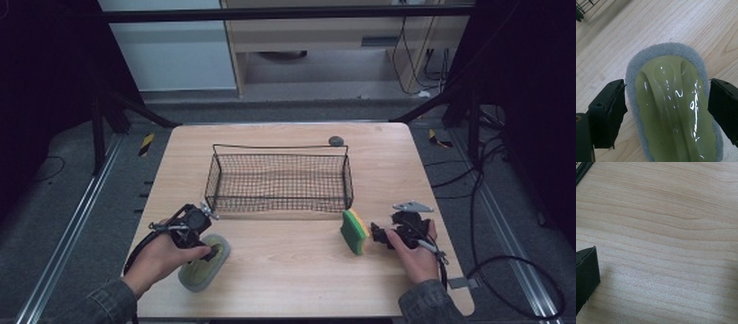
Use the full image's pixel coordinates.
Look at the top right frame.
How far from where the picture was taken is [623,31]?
164 mm

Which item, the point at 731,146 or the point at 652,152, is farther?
the point at 731,146

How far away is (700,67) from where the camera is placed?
14.6 cm

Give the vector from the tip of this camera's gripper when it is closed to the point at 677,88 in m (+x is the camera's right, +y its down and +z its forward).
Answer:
(0.011, -0.001, 0.007)

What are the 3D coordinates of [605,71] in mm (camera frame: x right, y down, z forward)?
(-59, -10, 166)

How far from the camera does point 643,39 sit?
16.3 cm

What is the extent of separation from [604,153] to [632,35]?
140 millimetres

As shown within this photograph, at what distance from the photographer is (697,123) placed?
0.406 ft

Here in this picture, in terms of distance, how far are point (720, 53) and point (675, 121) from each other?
90 mm

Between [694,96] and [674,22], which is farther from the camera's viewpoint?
[674,22]

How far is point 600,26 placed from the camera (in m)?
0.16

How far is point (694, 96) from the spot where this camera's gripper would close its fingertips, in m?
0.02

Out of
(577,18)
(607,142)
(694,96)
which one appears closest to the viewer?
(607,142)

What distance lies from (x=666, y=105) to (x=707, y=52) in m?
0.08

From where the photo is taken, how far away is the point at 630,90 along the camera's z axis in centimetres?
15.2

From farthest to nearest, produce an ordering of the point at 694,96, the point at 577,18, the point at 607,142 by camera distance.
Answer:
the point at 577,18, the point at 694,96, the point at 607,142

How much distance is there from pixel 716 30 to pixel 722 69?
0.04 m

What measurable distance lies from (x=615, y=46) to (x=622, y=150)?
4.67 inches

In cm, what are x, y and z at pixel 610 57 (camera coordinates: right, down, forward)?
(-5.3, -2.7, 16.5)

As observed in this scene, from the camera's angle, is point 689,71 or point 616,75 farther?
point 616,75

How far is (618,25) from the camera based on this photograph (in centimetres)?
16.3

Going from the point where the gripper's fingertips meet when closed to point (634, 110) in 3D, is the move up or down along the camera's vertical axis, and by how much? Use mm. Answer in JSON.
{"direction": "down", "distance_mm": 25}

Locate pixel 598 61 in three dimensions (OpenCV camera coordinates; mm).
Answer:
(-67, -22, 166)

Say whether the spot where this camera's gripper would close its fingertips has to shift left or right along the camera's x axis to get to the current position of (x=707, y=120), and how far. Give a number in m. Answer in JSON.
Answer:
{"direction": "right", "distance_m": 0.033}

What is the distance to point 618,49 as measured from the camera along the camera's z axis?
0.17m

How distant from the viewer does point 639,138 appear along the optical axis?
16.4 centimetres

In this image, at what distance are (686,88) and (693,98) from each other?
11 millimetres
